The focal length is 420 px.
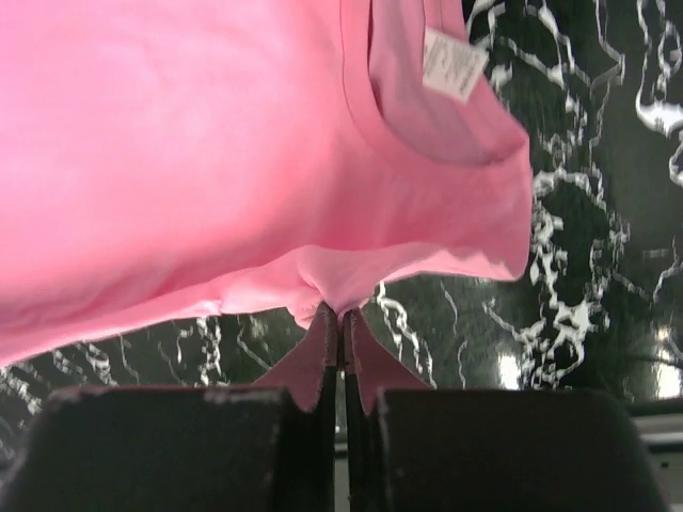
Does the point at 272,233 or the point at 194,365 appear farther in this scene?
the point at 194,365

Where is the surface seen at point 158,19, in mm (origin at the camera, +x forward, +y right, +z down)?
(285, -129, -166)

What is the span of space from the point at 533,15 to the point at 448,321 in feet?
0.74

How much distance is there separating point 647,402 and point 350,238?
0.951ft

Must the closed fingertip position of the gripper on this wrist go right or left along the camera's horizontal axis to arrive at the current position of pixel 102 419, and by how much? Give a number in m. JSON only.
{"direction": "left", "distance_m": 0.017}

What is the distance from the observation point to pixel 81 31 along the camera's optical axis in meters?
0.30

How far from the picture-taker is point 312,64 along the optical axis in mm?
278

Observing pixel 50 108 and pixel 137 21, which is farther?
pixel 50 108

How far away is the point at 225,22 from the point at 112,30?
8.7 centimetres

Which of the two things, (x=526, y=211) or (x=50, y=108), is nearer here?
(x=526, y=211)

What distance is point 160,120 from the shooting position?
12.42 inches

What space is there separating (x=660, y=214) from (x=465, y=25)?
0.601ft

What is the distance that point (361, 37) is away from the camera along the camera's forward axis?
0.862 ft

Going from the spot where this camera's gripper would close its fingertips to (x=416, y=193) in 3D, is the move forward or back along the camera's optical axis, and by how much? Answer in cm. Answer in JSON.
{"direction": "forward", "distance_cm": 15.0}

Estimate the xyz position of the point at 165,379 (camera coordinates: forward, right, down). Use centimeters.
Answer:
(45.0, -19.5, 12.9)

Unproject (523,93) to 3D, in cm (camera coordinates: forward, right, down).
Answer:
(26.5, 11.3, -10.7)

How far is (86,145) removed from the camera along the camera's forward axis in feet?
1.11

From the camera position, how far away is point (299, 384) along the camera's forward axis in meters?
0.08

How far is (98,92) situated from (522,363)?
406mm

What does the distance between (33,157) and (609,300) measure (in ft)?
1.59

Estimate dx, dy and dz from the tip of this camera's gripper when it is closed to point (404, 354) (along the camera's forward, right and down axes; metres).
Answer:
(0.226, 0.055, 0.065)

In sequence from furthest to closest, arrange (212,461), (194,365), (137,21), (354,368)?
(194,365) > (137,21) > (354,368) > (212,461)

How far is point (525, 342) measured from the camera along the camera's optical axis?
0.35 meters

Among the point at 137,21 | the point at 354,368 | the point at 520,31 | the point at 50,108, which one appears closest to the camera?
the point at 354,368

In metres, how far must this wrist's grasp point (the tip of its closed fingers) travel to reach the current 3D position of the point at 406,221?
0.17

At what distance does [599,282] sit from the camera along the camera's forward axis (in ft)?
1.02

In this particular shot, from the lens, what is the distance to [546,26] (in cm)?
24.6
